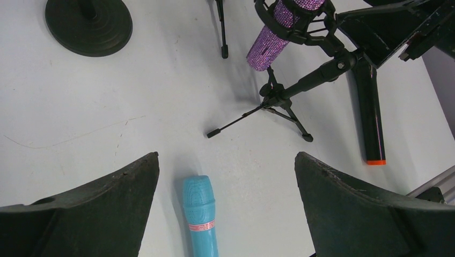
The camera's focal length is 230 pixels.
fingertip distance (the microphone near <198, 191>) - 17.8cm
